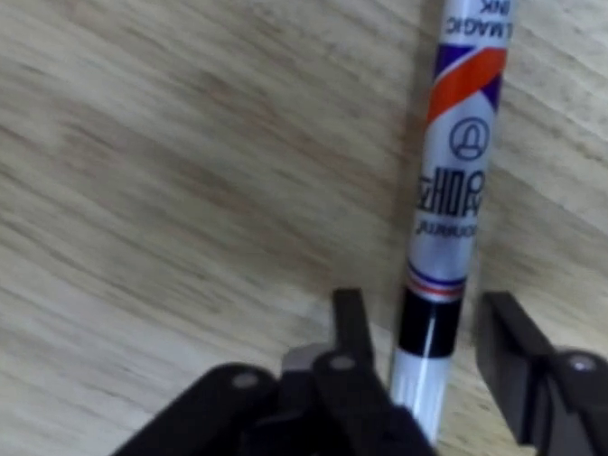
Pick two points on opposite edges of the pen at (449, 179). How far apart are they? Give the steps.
Actual size ~ 1.4 cm
Edges: (420, 174), (483, 185)
Size in the image = sqrt((483 - 420)**2 + (185 - 174)**2) = 64 px
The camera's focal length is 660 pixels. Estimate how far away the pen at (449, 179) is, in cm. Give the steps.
Distance from the camera = focal length * actual size / size in the image = 660 * 1.4 / 64 = 14.4 cm
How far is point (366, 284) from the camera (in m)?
0.172
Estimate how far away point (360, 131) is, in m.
0.159
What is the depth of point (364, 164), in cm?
16.2
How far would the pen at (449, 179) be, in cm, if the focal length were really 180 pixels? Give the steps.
Distance from the camera = focal length * actual size / size in the image = 180 * 1.4 / 64 = 3.9 cm
